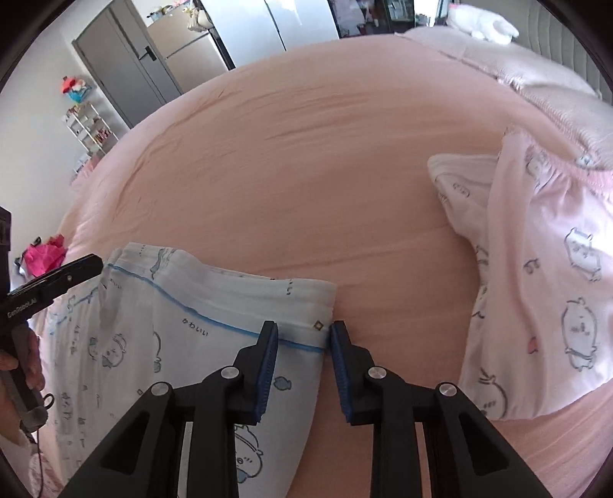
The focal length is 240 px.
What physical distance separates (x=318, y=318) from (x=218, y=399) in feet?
0.224

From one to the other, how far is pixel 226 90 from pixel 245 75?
12.9cm

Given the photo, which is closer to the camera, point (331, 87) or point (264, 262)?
point (264, 262)

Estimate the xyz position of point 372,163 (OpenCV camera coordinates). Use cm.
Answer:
(5.5, -8.4, 17.4)

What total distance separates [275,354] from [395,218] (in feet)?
0.358

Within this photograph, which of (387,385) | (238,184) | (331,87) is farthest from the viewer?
(331,87)

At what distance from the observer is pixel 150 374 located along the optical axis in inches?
5.17

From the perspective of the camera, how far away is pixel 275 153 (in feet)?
0.722

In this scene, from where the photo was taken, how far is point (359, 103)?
23.9cm

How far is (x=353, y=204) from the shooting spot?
158 mm

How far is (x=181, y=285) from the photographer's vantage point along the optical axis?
0.151 m

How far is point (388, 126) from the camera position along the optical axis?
19.8 centimetres

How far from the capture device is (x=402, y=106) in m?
0.215

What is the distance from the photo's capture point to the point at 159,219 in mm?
230

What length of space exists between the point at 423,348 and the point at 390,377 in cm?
4.0

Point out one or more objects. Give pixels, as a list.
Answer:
- folded pink garment [556, 276]

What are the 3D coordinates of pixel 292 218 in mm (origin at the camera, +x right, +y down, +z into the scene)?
(-10, -34, 167)

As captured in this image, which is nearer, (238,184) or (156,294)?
(156,294)
